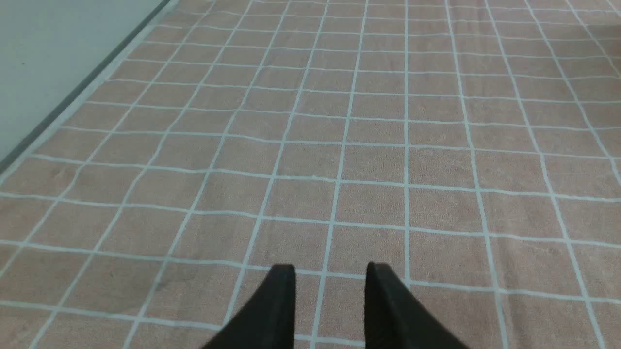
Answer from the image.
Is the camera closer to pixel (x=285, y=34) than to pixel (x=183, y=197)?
no
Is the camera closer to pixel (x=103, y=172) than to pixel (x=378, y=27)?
yes
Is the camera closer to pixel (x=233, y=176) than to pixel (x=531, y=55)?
yes
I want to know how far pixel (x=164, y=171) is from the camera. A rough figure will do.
33 centimeters
